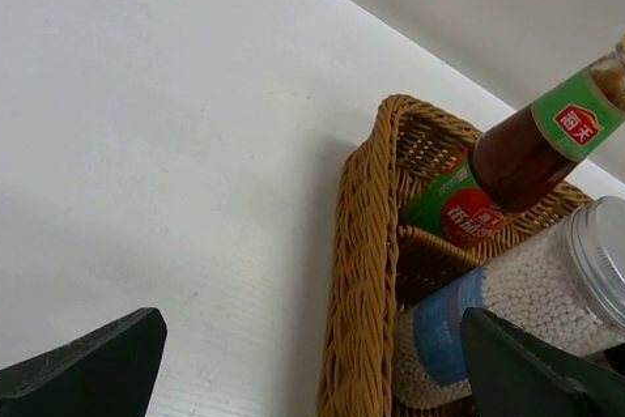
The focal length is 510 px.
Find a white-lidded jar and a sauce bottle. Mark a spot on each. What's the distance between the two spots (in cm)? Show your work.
White-lidded jar: pixel (590, 285), depth ~ 19.4 cm
Sauce bottle: pixel (523, 157), depth ~ 27.5 cm
Offset across the image ~ 6.6 cm
Depth offset = 27.5 - 19.4 = 8.1 cm
Straight-line distance = sqrt(offset across the image**2 + depth offset**2) = sqrt(6.6**2 + 8.1**2) = 10.4 cm
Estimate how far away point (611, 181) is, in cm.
63.5
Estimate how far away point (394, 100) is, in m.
0.34
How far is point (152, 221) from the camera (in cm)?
27.6
